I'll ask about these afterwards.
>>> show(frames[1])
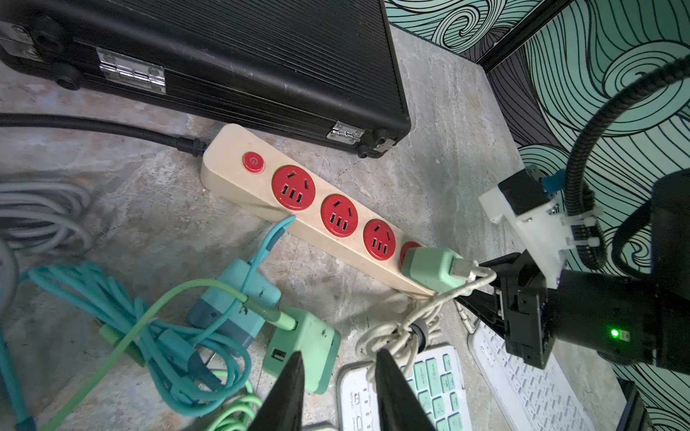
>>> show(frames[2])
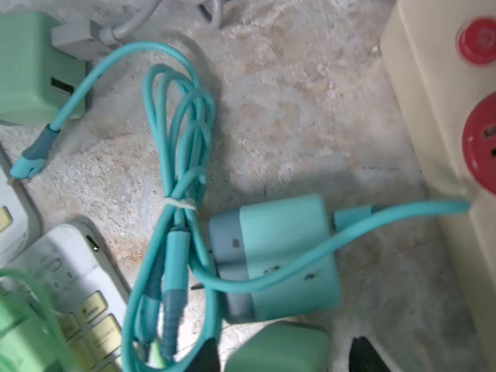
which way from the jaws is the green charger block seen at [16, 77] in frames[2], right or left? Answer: left
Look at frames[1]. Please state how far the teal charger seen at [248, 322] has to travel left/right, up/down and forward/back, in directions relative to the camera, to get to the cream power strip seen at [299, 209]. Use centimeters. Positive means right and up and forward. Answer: 2.5, 6.8, 3.9
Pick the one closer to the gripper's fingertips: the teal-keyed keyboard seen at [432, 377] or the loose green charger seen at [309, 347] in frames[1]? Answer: loose green charger
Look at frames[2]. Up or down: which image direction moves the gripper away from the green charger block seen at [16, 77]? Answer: down
